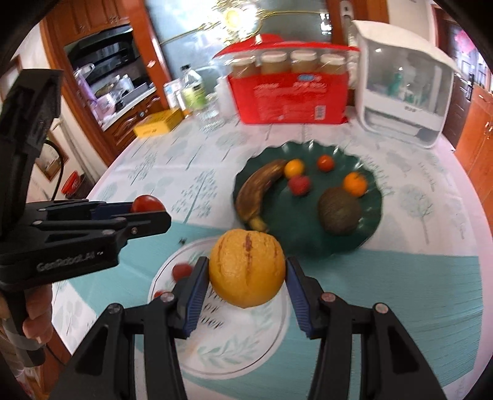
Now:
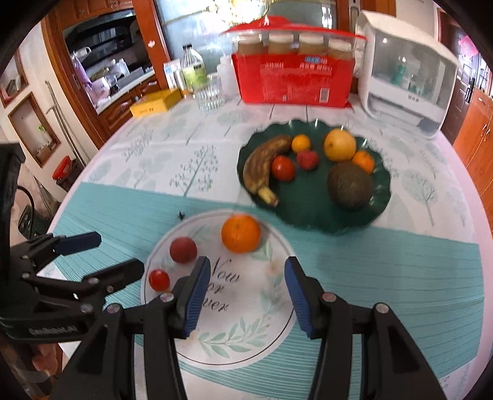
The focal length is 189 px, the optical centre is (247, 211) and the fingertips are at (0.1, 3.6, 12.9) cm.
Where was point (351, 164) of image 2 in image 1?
[341, 188]
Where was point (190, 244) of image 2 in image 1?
[190, 268]
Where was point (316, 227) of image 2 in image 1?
[304, 254]
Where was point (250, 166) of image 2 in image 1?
[243, 195]
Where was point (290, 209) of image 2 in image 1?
[280, 236]
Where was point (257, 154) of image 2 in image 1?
[250, 182]
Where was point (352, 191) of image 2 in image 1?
[338, 219]
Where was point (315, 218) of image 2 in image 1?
[304, 244]
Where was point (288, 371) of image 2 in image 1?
[278, 381]
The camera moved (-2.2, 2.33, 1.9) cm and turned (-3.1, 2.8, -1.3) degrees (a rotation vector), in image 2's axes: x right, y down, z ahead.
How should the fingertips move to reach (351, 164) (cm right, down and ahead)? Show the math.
Match in image 1: (341, 188)
Lens distortion: too large to triangulate
Depth by eye ≈ 20.3 cm
Right of the camera ≈ 12.9 cm
Down from the camera ≈ -5.9 cm
From the fingertips = (right, down, depth) - fingertips = (12.9, -5.9, 20.3) - (0.1, 3.6, 12.9) = (12.8, -9.5, 7.4) cm
Would closing now pinch that exact spot? no
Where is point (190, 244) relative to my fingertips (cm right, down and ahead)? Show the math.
Match in image 1: (190, 268)
Lens distortion: too large to triangulate
Depth by eye ≈ 21.1 cm
Right of the camera ≈ -6.6 cm
Down from the camera ≈ 3.8 cm
From the fingertips = (right, down, depth) - fingertips = (-6.6, 3.8, 21.1) - (0.1, 3.6, 12.9) = (-6.7, 0.2, 8.2) cm
Would closing now pinch that exact spot? no
